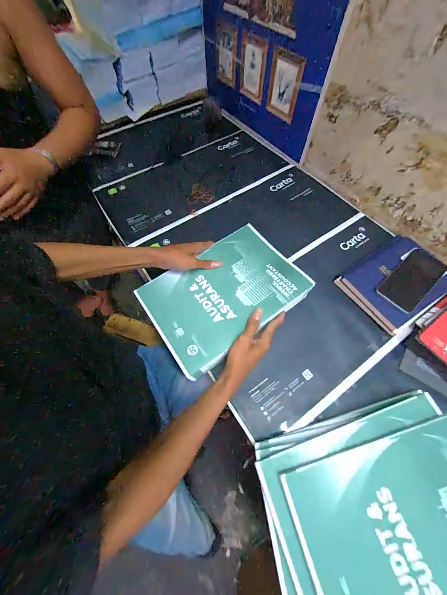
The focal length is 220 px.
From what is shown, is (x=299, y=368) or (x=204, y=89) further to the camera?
(x=204, y=89)

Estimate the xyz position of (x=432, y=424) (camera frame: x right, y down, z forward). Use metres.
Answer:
(0.325, 0.198, 0.338)

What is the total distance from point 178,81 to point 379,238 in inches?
37.41

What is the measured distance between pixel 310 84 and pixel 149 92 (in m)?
0.62

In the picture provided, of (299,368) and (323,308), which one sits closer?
(299,368)

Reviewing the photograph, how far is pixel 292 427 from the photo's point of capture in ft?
1.27

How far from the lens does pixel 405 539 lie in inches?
11.00

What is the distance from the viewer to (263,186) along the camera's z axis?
27.21 inches

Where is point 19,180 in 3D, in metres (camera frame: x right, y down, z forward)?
(-0.449, -0.257, 0.478)

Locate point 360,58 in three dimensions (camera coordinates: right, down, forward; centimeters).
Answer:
(29.9, -52.3, 47.5)

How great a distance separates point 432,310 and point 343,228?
0.28 m

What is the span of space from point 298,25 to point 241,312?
719mm

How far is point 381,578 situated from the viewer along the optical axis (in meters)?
0.26

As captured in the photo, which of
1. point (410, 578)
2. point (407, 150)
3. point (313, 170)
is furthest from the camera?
point (313, 170)

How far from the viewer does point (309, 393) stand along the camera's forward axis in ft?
1.37

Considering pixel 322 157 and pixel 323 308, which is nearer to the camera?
pixel 323 308

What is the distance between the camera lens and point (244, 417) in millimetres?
398

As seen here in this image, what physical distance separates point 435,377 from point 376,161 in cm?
51.5

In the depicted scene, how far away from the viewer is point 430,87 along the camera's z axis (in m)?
0.41

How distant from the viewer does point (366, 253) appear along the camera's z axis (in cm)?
55.3

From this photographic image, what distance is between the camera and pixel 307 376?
43.3 cm

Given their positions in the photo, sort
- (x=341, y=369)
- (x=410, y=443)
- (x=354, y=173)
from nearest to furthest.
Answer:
(x=410, y=443) < (x=341, y=369) < (x=354, y=173)

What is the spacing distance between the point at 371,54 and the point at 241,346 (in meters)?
0.66
